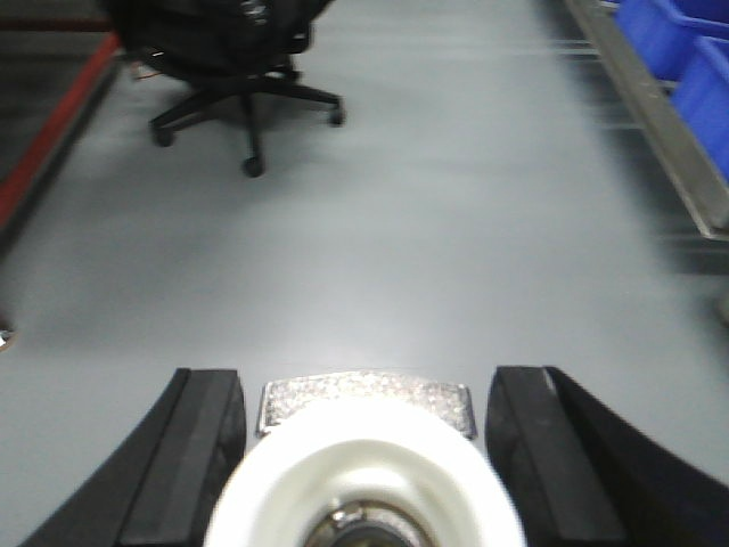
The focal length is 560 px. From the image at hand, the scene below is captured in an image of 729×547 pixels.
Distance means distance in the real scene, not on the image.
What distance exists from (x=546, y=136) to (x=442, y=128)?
338mm

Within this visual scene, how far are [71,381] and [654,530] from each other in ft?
4.458

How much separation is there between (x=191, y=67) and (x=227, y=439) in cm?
164.3

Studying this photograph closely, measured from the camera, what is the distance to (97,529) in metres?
0.078

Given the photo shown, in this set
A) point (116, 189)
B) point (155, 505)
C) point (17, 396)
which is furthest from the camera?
point (116, 189)

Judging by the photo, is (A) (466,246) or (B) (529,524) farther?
(A) (466,246)

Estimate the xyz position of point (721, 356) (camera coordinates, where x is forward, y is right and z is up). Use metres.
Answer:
(1.305, 0.821, -0.233)

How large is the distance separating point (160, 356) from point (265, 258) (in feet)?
1.190

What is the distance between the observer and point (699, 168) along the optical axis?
3.957ft

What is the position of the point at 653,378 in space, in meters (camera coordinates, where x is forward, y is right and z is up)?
(1.262, 0.643, -0.276)

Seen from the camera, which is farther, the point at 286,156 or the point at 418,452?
the point at 286,156

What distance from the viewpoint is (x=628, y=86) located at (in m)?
1.514

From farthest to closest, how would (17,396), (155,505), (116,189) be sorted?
(116,189)
(17,396)
(155,505)

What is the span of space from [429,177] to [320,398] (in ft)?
5.322

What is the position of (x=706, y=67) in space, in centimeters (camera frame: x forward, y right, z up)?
(125.2, 75.6, 41.3)

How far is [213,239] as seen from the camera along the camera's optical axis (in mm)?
1526

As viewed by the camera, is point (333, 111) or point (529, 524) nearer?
point (529, 524)

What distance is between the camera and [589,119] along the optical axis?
192.4cm

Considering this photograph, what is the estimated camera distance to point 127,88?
6.638ft

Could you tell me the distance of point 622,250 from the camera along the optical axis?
1.522m

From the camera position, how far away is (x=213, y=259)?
1480 millimetres

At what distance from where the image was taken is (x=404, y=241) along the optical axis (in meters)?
1.532

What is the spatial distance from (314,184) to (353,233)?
237 mm
